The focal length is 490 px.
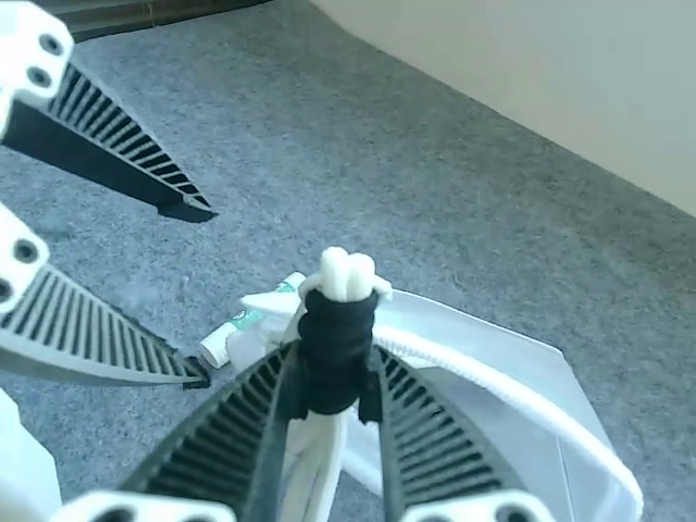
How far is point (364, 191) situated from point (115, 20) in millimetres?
425

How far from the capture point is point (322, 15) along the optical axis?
690 mm

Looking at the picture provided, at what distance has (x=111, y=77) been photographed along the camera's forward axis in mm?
534

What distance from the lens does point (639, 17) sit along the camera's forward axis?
1.334 feet

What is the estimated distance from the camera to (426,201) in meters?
0.433

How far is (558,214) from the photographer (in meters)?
0.435

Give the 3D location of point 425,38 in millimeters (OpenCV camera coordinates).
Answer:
(77, -261, 577)

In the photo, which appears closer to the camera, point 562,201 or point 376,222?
point 376,222

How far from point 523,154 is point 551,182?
4.6cm

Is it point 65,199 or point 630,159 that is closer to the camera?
point 65,199

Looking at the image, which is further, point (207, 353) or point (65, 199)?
point (65, 199)

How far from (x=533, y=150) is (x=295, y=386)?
454 millimetres

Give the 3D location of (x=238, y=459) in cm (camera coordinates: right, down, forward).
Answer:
(-2.1, 3.4, 8.5)

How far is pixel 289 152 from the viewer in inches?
18.37

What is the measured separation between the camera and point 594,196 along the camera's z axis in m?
0.457

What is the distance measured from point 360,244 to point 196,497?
319 mm

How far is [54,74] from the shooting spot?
0.123 metres

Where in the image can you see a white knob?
[346,272]
